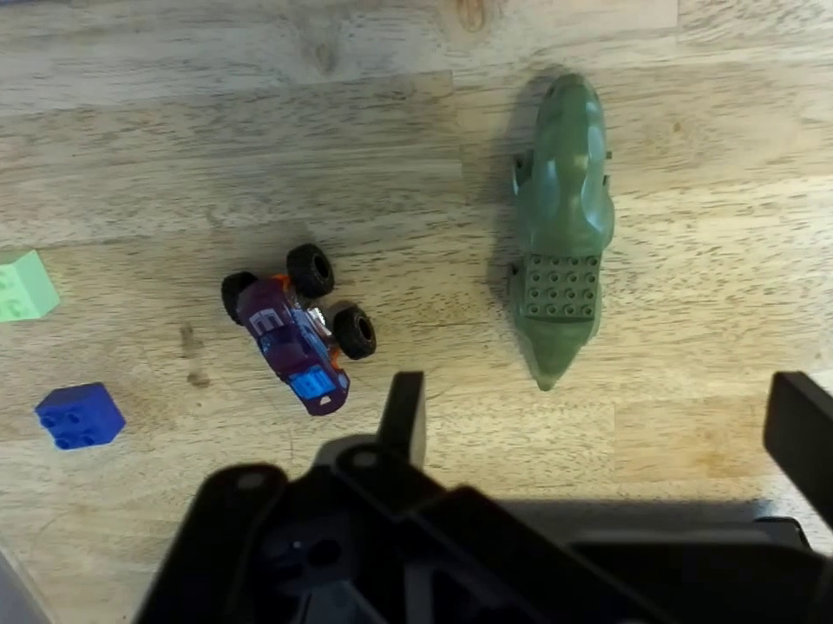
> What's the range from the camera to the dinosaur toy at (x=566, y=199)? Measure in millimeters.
254
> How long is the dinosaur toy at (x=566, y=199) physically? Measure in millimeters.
142
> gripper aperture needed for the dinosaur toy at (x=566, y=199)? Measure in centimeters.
4.0
